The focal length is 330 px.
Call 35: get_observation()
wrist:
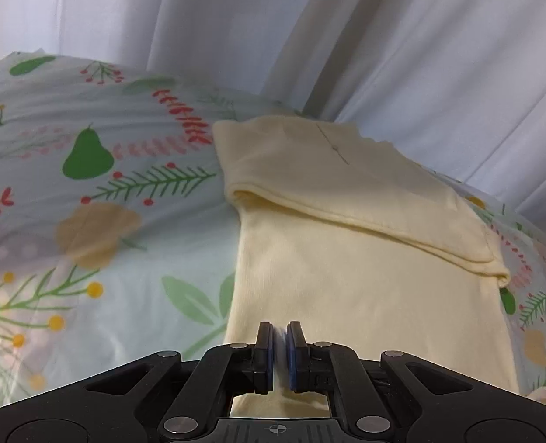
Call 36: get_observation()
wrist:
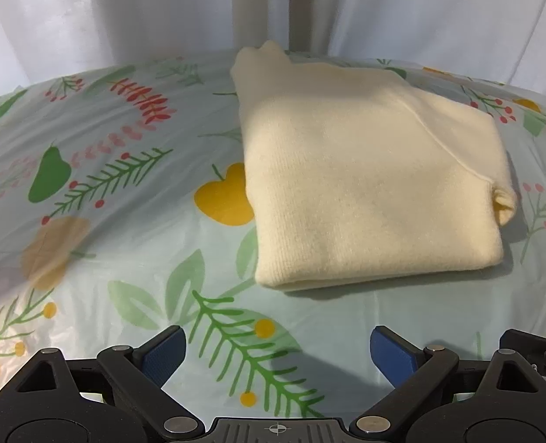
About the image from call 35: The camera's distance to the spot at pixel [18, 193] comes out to 0.255 m.
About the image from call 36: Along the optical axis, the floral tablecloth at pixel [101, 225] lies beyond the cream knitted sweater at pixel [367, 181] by 0.039 m.
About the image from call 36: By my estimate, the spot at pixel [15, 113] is 0.377 m from the camera.
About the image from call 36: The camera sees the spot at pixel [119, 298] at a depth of 0.214 m.
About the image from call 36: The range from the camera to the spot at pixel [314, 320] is 0.207 m.
